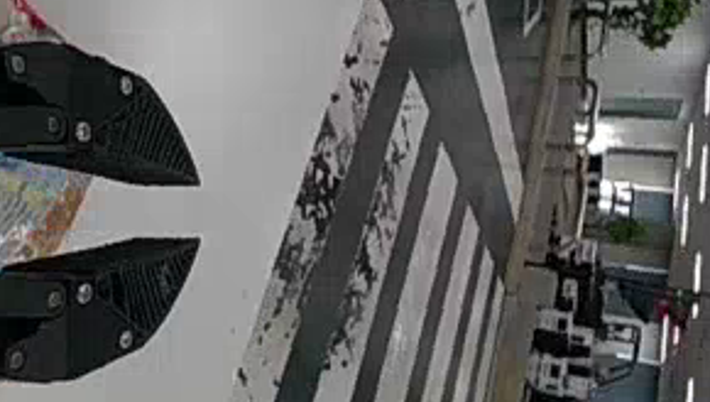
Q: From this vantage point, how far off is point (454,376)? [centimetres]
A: It's about 451.7 cm away.
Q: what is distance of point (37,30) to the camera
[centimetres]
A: Somewhere near 31.1 cm.
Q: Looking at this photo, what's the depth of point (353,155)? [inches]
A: Close to 95.3 in.
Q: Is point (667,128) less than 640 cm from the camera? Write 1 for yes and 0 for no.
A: 0
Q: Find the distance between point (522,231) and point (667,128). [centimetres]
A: About 855.5 cm, straight-line.
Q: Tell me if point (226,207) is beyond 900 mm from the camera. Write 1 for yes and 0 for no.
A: 0
